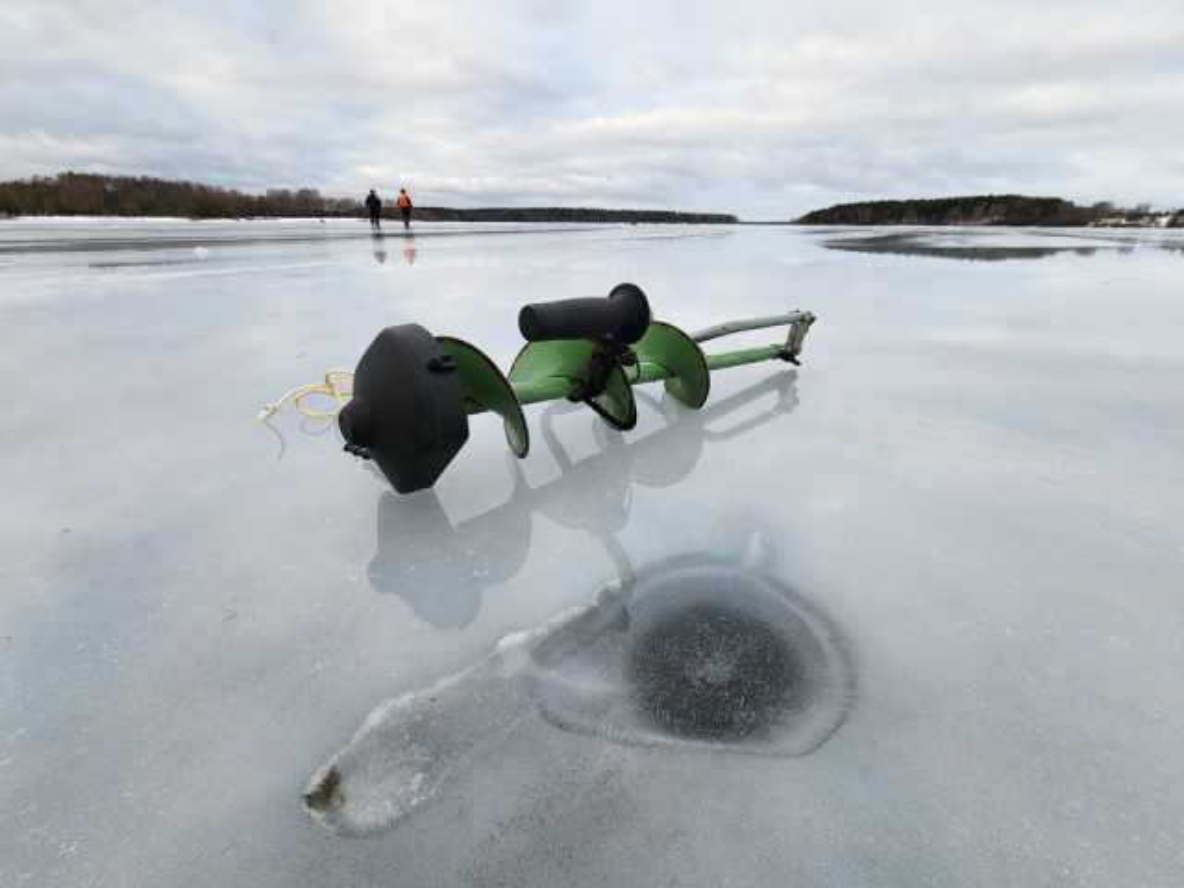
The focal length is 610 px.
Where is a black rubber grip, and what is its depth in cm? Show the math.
Pixel: (589, 317)
Endpoints: (518, 324), (648, 311)
Size in pixels = sqrt((648 - 518)**2 + (324 - 311)**2) = 131 px
Real size ~ 13.5 cm
Depth = focal length * real size / size in pixels = 610 * 13.5 / 131 = 62.9 cm
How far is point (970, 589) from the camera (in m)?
0.530
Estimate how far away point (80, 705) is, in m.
0.425
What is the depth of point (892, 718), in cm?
42.4
